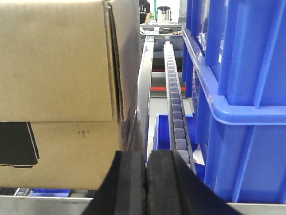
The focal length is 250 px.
Prompt: How far away does the grey roller track @ 176,98 sit from the point where this was shot?
Response: It's roughly 59.2 centimeters from the lens.

Prompt: How much is the distance from point 67,145 to point 97,214?
Response: Roughly 25.7 centimeters.

Prompt: From point 217,167, how far is the grey roller track @ 176,98?
Response: Somewhere around 27.8 centimeters.

Prompt: For this image, determine the depth of point 223,87.
Response: It's roughly 29.7 centimeters from the lens.

Prompt: the depth at point 97,214?
Response: Somewhere near 7.4 centimeters.

Prompt: Give me the range from the camera to point 275,0.
Response: Roughly 22.9 centimeters.

